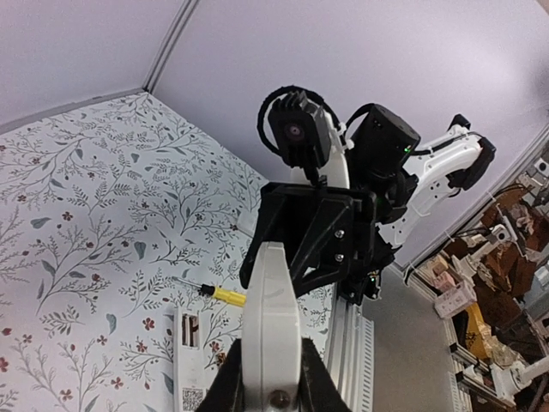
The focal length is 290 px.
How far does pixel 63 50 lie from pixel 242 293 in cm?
57.8

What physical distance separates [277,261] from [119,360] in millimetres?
290

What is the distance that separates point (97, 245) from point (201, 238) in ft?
0.61

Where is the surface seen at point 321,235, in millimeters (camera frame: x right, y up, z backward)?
(33, -22, -192)

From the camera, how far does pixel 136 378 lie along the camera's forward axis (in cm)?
27.3

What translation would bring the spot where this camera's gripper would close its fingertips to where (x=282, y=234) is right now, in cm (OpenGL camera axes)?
(0.8, 2.7, -12.4)

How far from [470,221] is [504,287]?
3772 mm

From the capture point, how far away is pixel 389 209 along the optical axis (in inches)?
12.40

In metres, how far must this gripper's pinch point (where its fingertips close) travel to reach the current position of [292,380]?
0.03

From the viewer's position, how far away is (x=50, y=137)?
433mm

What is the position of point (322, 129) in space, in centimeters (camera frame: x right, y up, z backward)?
(3.4, 5.0, -19.5)

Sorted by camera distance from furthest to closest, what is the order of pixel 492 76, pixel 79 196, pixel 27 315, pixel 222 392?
1. pixel 492 76
2. pixel 79 196
3. pixel 27 315
4. pixel 222 392

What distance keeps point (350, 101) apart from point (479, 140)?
1.272 feet

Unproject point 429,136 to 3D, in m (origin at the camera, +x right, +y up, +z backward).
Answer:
(0.422, 0.174, -0.695)

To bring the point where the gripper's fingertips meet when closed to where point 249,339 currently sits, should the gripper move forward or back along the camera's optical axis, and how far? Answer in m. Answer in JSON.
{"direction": "back", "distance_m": 0.027}

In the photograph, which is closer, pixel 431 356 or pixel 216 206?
pixel 216 206

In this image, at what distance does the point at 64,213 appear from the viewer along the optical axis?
36.2 centimetres

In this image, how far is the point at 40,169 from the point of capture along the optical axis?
0.38 metres

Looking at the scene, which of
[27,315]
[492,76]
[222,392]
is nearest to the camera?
[222,392]

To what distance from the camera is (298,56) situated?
0.70 m

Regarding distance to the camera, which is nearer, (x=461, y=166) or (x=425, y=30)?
(x=461, y=166)

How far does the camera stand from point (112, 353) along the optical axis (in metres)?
0.28

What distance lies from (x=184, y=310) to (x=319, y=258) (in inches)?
9.16

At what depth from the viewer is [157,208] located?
0.49 metres

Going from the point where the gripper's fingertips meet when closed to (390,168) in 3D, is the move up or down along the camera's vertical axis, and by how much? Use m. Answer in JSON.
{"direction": "up", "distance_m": 0.084}

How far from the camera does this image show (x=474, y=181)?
447 millimetres

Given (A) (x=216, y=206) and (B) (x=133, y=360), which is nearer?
(B) (x=133, y=360)
